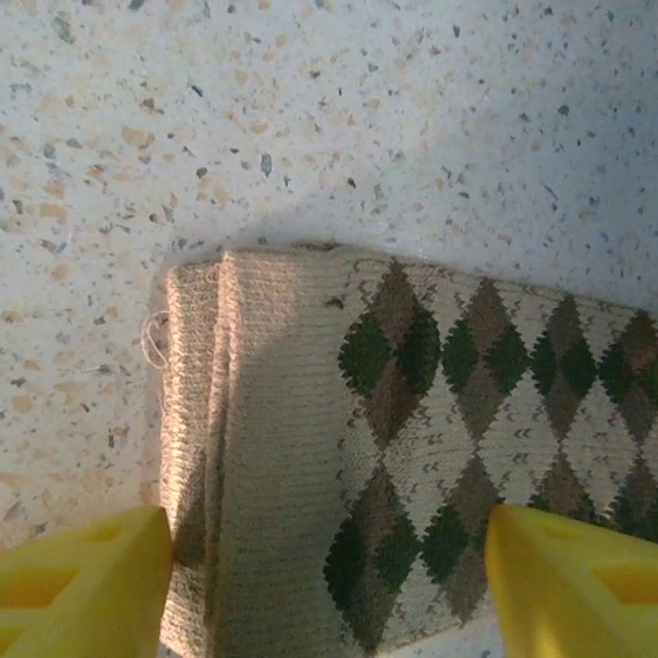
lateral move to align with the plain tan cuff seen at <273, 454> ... 10 mm to the left
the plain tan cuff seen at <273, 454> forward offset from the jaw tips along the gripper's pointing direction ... 8 mm
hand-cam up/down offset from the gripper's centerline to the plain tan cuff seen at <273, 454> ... 11 mm up
